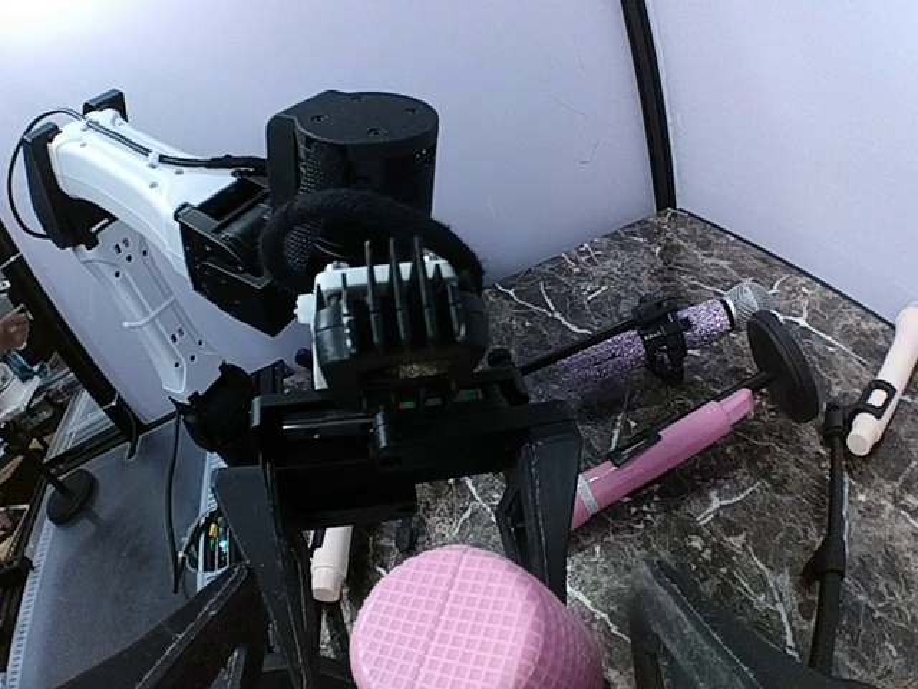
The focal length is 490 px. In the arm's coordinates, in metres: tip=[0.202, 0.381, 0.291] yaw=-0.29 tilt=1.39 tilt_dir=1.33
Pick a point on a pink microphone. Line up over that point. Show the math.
Pink microphone: at (456, 617)
Going straight down, the gripper lands at: (447, 595)
Error right in the picture ≈ 0.007 m
Error up in the picture ≈ -0.014 m
Picture right, in the arm's axes = (cos(yaw), sin(yaw)) = (cos(-0.29), sin(-0.29)) = (0.958, -0.286)
Picture up, in the arm's axes = (-sin(yaw), cos(yaw)) = (0.286, 0.958)
Move = error right * picture right + error up * picture up = 0.007 * (0.958, -0.286) + (-0.014) * (0.286, 0.958) = (0.003, -0.015) m
Goal = tip + move = (0.202, 0.381) + (0.003, -0.015) = (0.205, 0.366) m
Distance to move = sqrt(0.003^2 + (-0.015)^2) = 0.015 m
Lined up before the move (within 0.02 m)? 0.015 < 0.02, so yes
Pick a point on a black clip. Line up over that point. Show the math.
Black clip: at (661, 329)
Going straight down, the gripper lands at: (447, 595)
Error right in the picture ≈ 0.142 m
Error up in the picture ≈ 0.281 m
Picture right, in the arm's axes = (cos(yaw), sin(yaw)) = (cos(-0.29), sin(-0.29)) = (0.958, -0.286)
Picture up, in the arm's axes = (-sin(yaw), cos(yaw)) = (0.286, 0.958)
Move = error right * picture right + error up * picture up = 0.142 * (0.958, -0.286) + 0.281 * (0.286, 0.958) = (0.216, 0.229) m
Goal = tip + move = (0.202, 0.381) + (0.216, 0.229) = (0.418, 0.610) m
Distance to move = sqrt(0.216^2 + 0.229^2) = 0.315 m
Lined up before the move (within 0.02 m)? 0.315 >= 0.02, so no
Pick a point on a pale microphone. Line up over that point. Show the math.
Pale microphone: at (865, 441)
Going straight down, the gripper lands at: (447, 595)
Error right in the picture ≈ 0.303 m
Error up in the picture ≈ 0.156 m
Picture right, in the arm's axes = (cos(yaw), sin(yaw)) = (cos(-0.29), sin(-0.29)) = (0.958, -0.286)
Picture up, in the arm's axes = (-sin(yaw), cos(yaw)) = (0.286, 0.958)
Move = error right * picture right + error up * picture up = 0.303 * (0.958, -0.286) + 0.156 * (0.286, 0.958) = (0.335, 0.063) m
Goal = tip + move = (0.202, 0.381) + (0.335, 0.063) = (0.537, 0.444) m
Distance to move = sqrt(0.335^2 + 0.063^2) = 0.341 m
Lined up before the move (within 0.02 m)? 0.341 >= 0.02, so no
